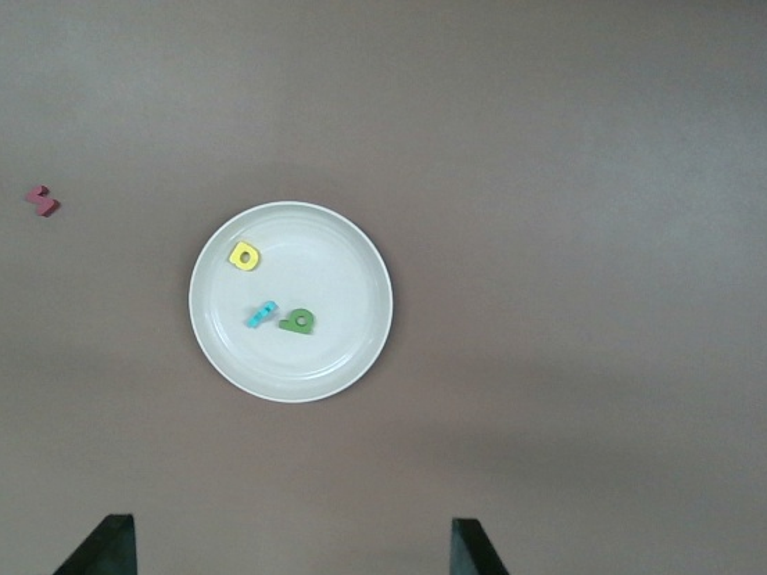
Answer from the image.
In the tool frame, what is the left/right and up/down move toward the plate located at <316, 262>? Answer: 0.1 in left; 3.5 in up
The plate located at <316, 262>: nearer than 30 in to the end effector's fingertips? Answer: Yes
